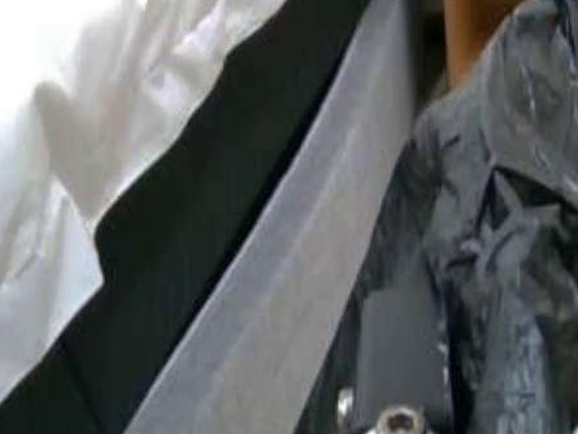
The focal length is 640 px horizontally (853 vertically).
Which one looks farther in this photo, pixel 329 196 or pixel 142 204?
pixel 329 196

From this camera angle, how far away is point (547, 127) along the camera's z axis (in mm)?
122

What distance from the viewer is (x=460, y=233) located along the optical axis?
11.6 cm

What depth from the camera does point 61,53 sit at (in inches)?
10.80

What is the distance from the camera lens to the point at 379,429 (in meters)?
0.09

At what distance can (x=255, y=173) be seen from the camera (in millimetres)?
586

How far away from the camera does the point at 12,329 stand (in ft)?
0.90

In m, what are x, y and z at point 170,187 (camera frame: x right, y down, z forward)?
(-0.079, -0.014, 0.467)

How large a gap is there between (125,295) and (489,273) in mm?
348

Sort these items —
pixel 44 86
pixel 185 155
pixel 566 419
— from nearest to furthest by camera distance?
1. pixel 566 419
2. pixel 44 86
3. pixel 185 155

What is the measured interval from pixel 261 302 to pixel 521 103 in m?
0.40

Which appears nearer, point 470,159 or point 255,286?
point 470,159

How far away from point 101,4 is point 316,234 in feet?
1.06

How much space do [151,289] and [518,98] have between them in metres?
0.36

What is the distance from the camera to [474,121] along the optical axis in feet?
0.42

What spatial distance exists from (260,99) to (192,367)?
20.5 cm

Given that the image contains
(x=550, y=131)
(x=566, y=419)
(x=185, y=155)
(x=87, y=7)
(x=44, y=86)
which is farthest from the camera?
(x=185, y=155)

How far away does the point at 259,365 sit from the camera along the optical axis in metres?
0.51

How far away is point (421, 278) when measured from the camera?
0.12 meters

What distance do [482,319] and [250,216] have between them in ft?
1.57

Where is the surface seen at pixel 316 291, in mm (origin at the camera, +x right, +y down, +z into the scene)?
(28, 53, 597)

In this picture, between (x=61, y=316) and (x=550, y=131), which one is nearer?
(x=550, y=131)

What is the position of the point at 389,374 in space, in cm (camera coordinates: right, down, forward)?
(1.7, 2.0, 10.4)
